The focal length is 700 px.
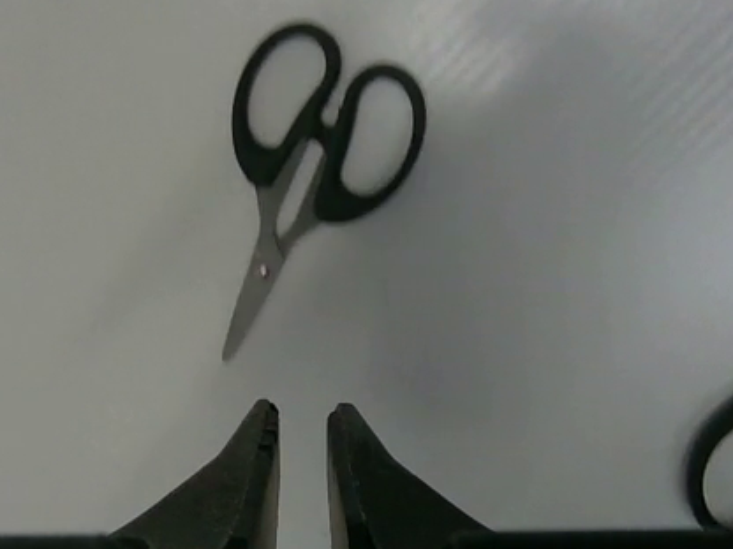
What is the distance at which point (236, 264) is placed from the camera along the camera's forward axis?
0.762 feet

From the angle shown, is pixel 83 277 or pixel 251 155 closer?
pixel 251 155

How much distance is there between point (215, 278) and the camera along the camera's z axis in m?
0.236

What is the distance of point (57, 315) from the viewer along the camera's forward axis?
0.835 ft

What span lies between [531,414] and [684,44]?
0.116 m

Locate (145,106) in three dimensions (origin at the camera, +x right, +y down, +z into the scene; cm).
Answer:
(-7.1, -5.4, 22.1)

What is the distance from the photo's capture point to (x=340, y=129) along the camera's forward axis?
20.8cm

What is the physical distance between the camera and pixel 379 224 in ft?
0.716

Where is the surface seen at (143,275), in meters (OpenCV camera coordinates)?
(-0.079, 0.000, 0.241)

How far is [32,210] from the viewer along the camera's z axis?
0.242 m

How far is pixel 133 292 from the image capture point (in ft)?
0.802

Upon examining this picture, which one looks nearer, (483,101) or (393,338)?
(483,101)

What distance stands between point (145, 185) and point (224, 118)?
38mm

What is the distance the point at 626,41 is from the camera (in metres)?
0.189

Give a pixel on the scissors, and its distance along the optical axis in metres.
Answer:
(312, 148), 0.214 metres

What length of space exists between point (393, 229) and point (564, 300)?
0.183 feet

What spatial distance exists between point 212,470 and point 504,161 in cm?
13.8

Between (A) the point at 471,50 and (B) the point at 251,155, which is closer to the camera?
(A) the point at 471,50
